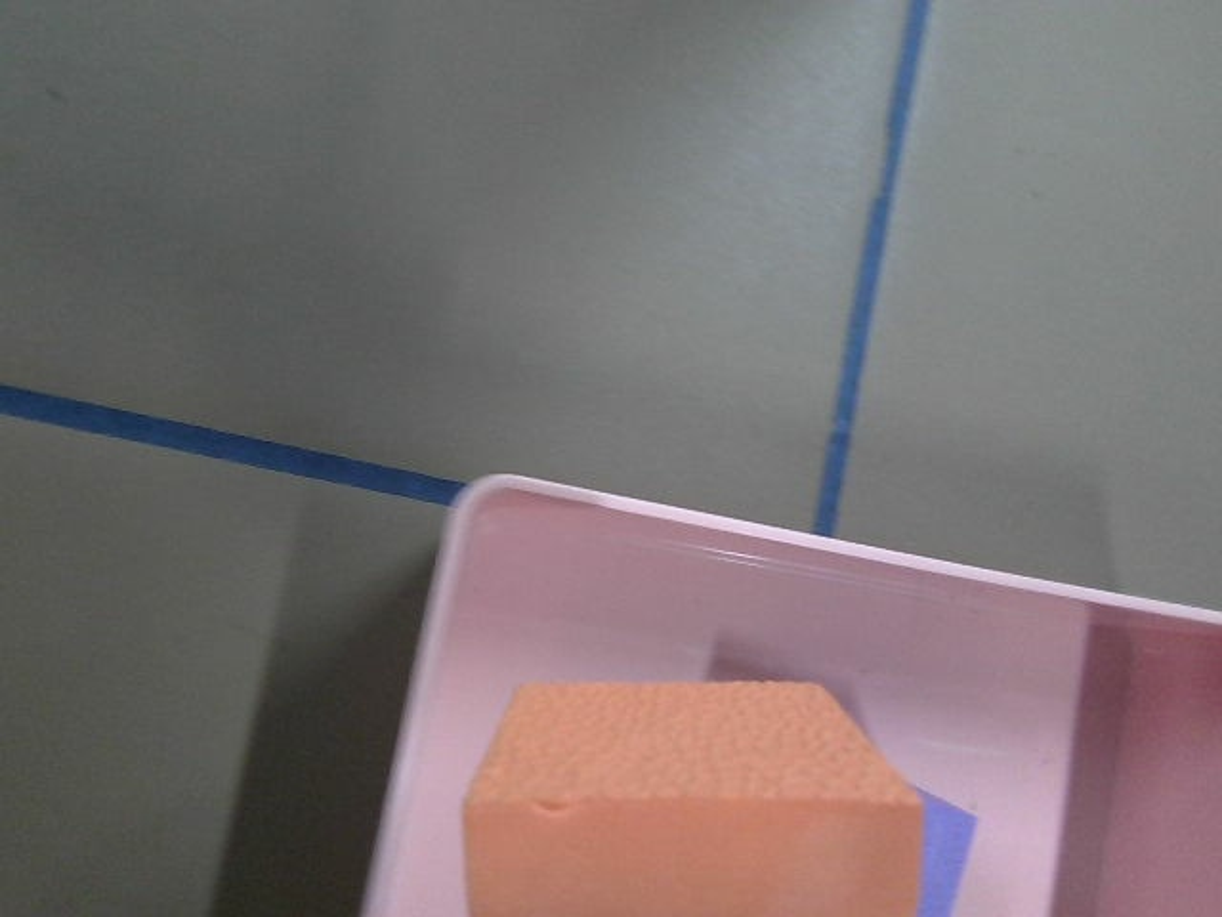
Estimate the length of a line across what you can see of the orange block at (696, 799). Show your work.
Actual size ≈ 5.1 cm
Edge pixels: (466, 799), (921, 799)
Apparent size = 921 - 466 = 455 px
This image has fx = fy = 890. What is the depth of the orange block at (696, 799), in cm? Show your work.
Distance from the camera = focal length * actual size / apparent size = 890 * 5.1 / 455 = 10.0 cm
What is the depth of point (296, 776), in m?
0.324
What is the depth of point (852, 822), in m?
0.098
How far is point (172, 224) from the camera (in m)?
0.325
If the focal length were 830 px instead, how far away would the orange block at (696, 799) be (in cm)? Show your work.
Distance from the camera = focal length * actual size / apparent size = 830 * 5.1 / 455 = 9.3 cm
